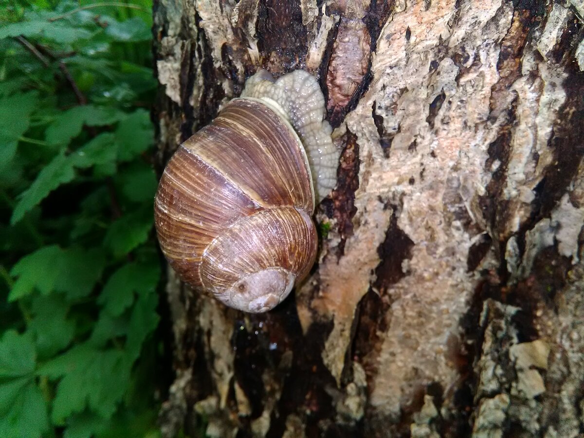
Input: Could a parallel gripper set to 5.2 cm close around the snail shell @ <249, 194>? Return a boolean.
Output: true
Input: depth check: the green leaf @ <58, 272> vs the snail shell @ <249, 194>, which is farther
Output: Farther: the green leaf
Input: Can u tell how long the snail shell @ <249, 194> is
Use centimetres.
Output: Somewhere around 5 cm.
